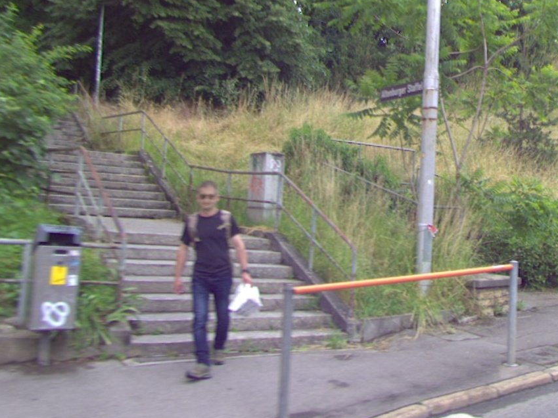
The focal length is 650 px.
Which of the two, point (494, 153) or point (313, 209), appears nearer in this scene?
point (313, 209)

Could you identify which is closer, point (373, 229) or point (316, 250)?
point (316, 250)

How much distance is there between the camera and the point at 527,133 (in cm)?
1821

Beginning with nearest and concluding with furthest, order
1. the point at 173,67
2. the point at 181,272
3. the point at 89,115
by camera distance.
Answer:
the point at 181,272 → the point at 89,115 → the point at 173,67

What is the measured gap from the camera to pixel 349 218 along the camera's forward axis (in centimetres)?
1001

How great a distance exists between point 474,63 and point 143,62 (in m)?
12.5

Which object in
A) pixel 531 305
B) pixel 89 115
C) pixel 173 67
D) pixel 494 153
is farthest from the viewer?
pixel 173 67

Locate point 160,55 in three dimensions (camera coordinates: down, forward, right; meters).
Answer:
(-4.52, 20.73, -3.50)

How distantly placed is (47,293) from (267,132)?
1261cm

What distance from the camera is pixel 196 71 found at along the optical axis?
20.5m

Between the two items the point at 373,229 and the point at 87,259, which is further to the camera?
the point at 373,229

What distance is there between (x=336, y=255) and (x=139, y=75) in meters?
13.7

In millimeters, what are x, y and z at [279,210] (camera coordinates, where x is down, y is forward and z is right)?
(19, 10328, 27)

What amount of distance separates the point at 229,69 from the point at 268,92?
5.72ft

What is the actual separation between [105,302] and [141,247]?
168cm

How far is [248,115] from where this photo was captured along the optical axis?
750 inches

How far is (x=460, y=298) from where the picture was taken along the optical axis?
27.2 ft

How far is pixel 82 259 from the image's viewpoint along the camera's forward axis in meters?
5.95

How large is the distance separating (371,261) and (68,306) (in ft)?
14.3

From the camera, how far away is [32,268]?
237 inches

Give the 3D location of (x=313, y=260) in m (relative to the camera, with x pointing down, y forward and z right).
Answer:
(0.66, 8.71, 0.48)

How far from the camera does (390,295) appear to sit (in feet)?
26.6

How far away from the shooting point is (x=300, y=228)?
9.53 m
